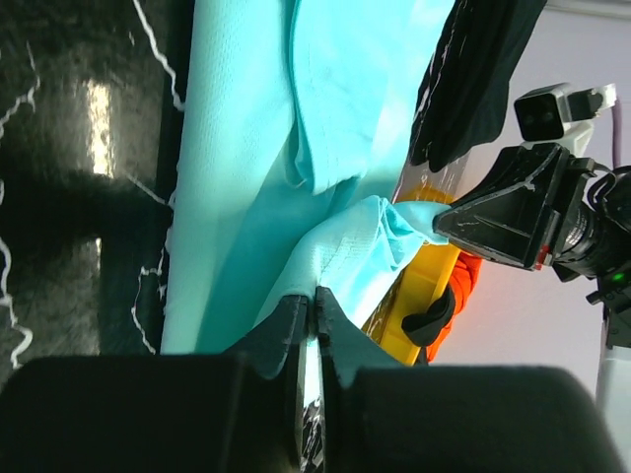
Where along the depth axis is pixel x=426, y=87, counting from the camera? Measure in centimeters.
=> About 32.0 cm.
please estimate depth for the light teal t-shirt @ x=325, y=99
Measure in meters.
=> Close to 0.166 m.
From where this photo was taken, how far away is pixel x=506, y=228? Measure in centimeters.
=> 29.9 cm, roughly.
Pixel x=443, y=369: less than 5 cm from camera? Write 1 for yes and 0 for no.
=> 1
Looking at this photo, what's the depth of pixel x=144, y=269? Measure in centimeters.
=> About 13.7 cm.
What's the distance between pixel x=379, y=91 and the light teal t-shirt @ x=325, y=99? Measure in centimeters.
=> 5.0 cm
